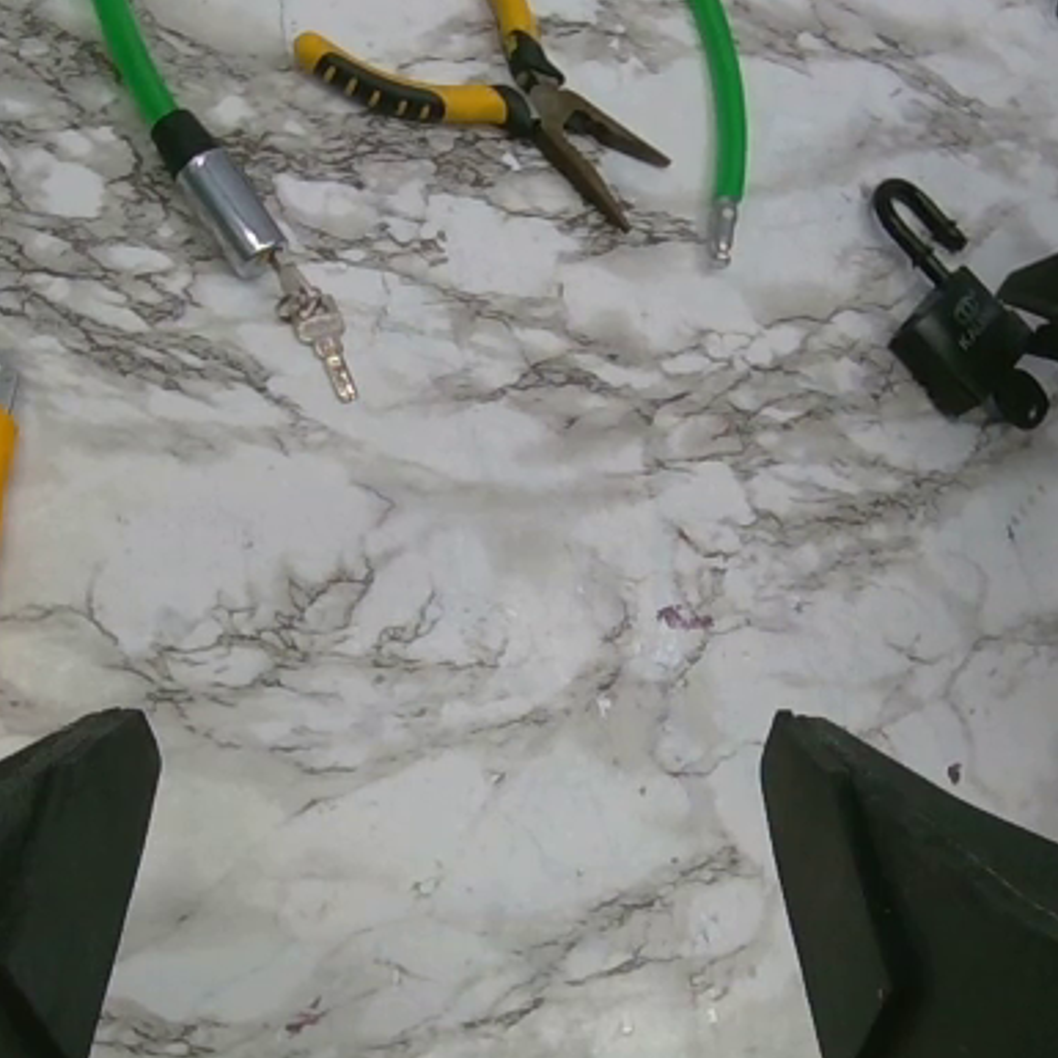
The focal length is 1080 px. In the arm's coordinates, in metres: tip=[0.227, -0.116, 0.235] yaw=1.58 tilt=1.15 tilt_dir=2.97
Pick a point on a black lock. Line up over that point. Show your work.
Black lock: pixel (965, 342)
Where the gripper would land: (230, 814)
Error right in the image ≈ 0.308 m
Error up in the image ≈ 0.211 m
Image right, in the arm's axes = (cos(yaw), sin(yaw)) = (cos(1.58), sin(1.58)) = (-0.009, 1.000)
Image up, in the arm's axes = (-sin(yaw), cos(yaw)) = (-1.000, -0.009)
Move = error right × image right + error up × image up = 0.308 × (-0.009, 1.000) + 0.211 × (-1.000, -0.009) = (-0.214, 0.306) m
Target = tip + move = (0.227, -0.116) + (-0.214, 0.306) = (0.013, 0.190) m
Length of the move = √((-0.214)² + 0.306²) = 0.373 m
Lined up already (within 0.02 m)? 0.373 ≥ 0.02, so no
